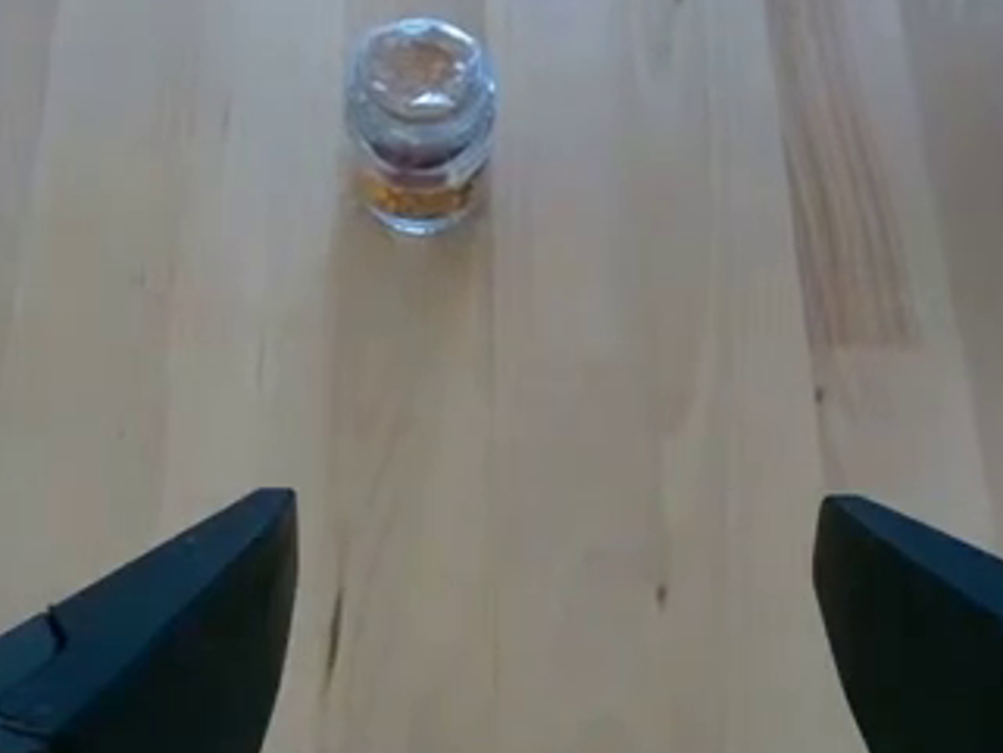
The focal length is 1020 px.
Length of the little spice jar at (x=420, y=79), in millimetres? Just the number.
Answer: 62
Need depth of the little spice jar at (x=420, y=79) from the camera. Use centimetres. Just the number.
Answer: 26.2
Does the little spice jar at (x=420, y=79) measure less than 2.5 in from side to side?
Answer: yes
